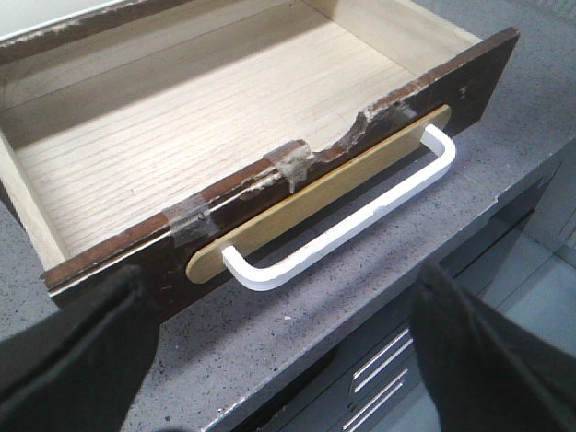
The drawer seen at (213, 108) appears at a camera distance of 373 mm.
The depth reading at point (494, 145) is 488 mm.
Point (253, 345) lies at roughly 360 mm from the camera.
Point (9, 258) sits 413 mm from the camera.
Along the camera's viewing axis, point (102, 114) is 353 mm out.
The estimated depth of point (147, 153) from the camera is 343 mm.
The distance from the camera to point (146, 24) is 355 mm.
